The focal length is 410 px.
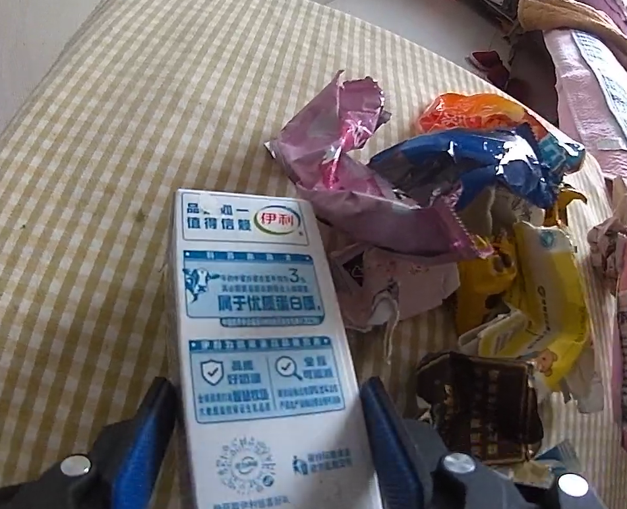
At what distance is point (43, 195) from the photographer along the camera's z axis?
161mm

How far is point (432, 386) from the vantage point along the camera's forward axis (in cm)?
16.1

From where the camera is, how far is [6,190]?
6.04 inches

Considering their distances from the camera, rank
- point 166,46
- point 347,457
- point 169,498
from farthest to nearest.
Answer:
point 166,46 > point 169,498 > point 347,457

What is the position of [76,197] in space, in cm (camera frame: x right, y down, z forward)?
(-11.0, -2.9, 16.7)

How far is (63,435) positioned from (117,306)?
5.8 centimetres

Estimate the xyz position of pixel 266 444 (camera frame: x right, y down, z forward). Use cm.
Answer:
(-1.1, 4.8, 9.4)

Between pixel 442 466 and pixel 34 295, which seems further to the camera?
pixel 34 295

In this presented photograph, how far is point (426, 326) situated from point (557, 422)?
12.2 cm

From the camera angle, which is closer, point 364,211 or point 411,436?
point 411,436

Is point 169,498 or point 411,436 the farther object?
point 169,498

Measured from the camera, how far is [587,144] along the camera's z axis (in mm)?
503

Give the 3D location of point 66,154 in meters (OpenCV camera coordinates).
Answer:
(-0.123, -0.054, 0.175)

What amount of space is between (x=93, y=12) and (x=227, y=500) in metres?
0.334

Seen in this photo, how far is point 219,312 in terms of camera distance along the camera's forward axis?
0.361ft

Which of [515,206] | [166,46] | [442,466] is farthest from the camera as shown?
[166,46]

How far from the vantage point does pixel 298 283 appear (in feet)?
0.409

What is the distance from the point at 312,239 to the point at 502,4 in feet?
8.140

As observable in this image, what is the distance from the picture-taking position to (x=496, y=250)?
0.202m

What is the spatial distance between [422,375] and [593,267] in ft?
0.824

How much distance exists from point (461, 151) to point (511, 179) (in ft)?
0.106

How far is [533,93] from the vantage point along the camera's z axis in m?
1.257

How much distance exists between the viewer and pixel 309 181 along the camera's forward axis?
0.152 metres
